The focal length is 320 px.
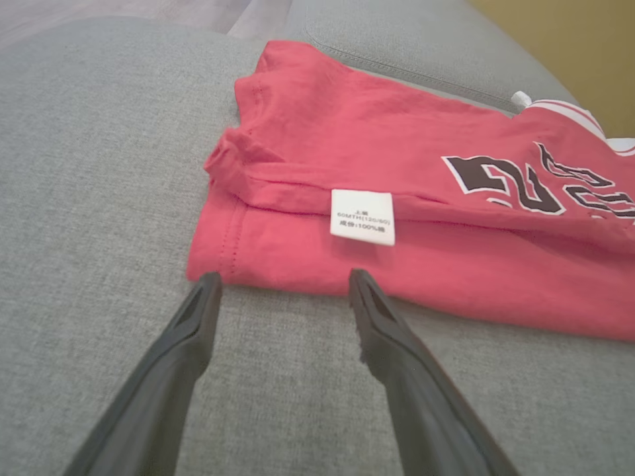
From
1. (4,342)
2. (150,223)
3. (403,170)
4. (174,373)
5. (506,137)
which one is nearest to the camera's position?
(174,373)

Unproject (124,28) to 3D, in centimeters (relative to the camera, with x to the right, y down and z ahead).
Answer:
(-17.2, -18.8, 27.4)

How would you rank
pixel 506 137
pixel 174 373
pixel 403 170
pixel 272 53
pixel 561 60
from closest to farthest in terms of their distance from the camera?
1. pixel 174 373
2. pixel 403 170
3. pixel 272 53
4. pixel 506 137
5. pixel 561 60

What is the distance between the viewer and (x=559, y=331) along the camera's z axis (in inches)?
5.93

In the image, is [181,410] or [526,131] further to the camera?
[526,131]

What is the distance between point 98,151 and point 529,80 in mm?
659

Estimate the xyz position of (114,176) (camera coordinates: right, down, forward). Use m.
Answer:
(-0.095, -0.029, 0.144)

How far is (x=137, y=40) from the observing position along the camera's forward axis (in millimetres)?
255

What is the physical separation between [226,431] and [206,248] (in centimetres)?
6.3

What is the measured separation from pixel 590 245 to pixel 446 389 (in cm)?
16.1

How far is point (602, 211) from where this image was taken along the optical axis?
0.222m

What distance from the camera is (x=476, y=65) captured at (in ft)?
1.782

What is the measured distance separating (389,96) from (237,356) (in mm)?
224

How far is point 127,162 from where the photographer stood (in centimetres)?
15.1

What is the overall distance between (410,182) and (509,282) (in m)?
0.073

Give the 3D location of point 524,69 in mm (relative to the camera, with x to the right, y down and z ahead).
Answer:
(355, -292, 593)

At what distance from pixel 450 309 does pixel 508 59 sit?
63.5cm

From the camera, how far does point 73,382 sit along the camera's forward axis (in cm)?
9.0

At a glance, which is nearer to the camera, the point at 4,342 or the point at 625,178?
the point at 4,342

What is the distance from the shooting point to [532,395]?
0.424 feet

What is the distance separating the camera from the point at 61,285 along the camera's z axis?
0.347 feet

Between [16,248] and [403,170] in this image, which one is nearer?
[16,248]

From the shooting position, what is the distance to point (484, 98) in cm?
52.9
